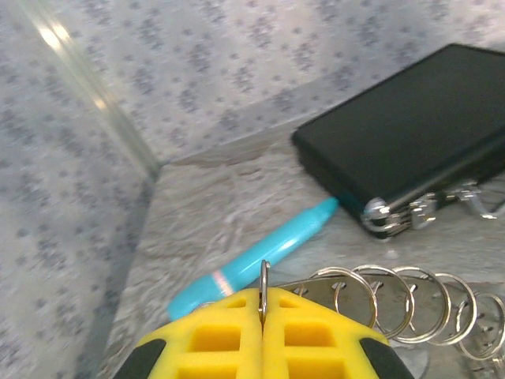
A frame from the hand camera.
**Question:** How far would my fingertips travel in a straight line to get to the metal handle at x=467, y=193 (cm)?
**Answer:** 31.3cm

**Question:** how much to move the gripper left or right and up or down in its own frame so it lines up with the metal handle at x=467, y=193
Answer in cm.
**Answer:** right: 21.4cm, down: 6.7cm

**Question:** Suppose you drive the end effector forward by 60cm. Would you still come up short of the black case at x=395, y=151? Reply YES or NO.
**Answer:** NO

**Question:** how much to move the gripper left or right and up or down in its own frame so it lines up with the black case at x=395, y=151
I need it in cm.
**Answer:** right: 15.2cm, down: 3.9cm

